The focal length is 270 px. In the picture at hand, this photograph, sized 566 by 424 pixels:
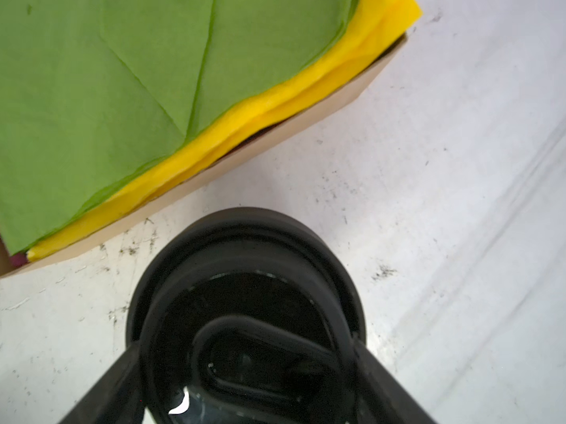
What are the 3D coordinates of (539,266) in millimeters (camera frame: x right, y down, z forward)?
(143, 28, 177)

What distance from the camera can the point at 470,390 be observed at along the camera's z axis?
0.579ft

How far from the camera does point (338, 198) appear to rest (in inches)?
6.61

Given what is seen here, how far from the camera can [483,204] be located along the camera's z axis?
0.17 m

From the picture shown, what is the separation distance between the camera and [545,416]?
0.18m

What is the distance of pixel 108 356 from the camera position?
162 mm

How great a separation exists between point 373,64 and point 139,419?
0.15m

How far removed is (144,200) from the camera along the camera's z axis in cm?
11.9

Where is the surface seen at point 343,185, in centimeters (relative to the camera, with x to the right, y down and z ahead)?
(3.5, -1.5, 16.8)

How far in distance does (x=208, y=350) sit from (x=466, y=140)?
0.577 feet

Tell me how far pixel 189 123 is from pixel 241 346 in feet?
0.29

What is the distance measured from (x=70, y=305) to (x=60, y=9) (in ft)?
0.53

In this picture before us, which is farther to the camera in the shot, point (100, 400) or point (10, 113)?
point (10, 113)

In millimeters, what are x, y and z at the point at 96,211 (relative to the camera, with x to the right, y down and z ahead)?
(-88, 0, 114)

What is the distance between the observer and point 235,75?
4.52 inches

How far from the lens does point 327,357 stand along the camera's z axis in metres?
0.08

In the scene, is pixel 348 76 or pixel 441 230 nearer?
pixel 348 76

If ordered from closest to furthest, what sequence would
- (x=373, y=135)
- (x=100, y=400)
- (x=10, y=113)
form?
1. (x=100, y=400)
2. (x=10, y=113)
3. (x=373, y=135)

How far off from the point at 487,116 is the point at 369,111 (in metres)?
0.07

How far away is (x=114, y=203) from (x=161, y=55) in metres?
0.07

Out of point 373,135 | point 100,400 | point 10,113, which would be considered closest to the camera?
point 100,400

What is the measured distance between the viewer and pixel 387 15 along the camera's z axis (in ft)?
0.34

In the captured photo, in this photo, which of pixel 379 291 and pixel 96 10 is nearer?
pixel 96 10
